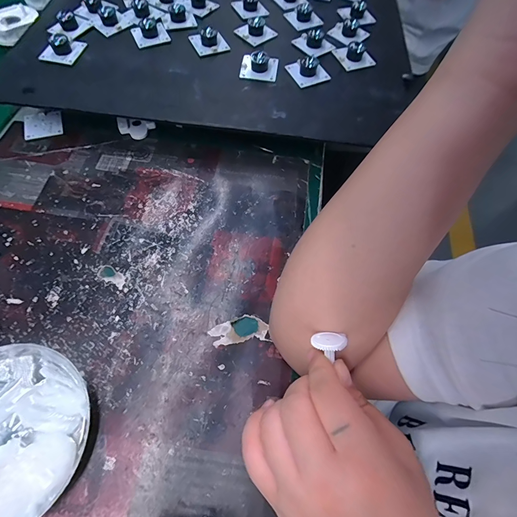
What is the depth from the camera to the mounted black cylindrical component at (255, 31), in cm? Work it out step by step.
Edges: (237, 36), (264, 18)
Physical size across the view ~ 4.2 cm
Size in pixels = sqrt((264 - 237)**2 + (36 - 18)**2) = 32 px
Focal length ~ 300 px
Distance from the camera = focal length * physical size / size in pixels = 300 * 4.2 / 32 = 39.4 cm
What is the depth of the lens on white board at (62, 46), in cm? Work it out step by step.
Edges: (49, 37), (84, 50)
Physical size across the view ~ 4.5 cm
Size in pixels = sqrt((84 - 49)**2 + (50 - 37)**2) = 37 px
Distance from the camera = focal length * physical size / size in pixels = 300 * 4.5 / 37 = 36.5 cm
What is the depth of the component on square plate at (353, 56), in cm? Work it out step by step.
Edges: (331, 51), (375, 63)
Physical size across the view ~ 5.9 cm
Size in pixels = sqrt((375 - 331)**2 + (63 - 51)**2) = 46 px
Distance from the camera = focal length * physical size / size in pixels = 300 * 5.9 / 46 = 38.5 cm
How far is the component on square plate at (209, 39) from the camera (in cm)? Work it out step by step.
Edges: (195, 50), (222, 36)
Physical size across the view ~ 3.9 cm
Size in pixels = sqrt((222 - 195)**2 + (50 - 36)**2) = 30 px
Distance from the camera = focal length * physical size / size in pixels = 300 * 3.9 / 30 = 39.0 cm
